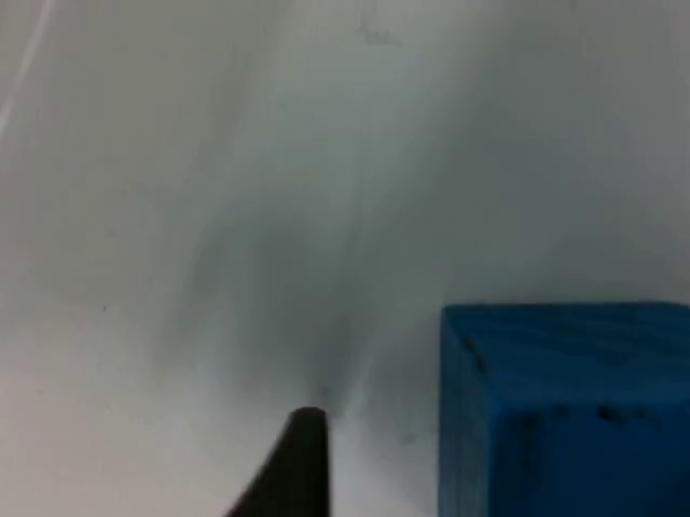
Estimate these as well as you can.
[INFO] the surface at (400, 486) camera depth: 0.14 m.
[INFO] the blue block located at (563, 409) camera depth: 0.09 m.
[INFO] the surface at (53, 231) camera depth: 0.13 m.
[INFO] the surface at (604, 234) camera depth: 0.13 m.
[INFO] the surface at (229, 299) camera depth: 0.13 m.
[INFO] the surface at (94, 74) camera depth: 0.13 m.
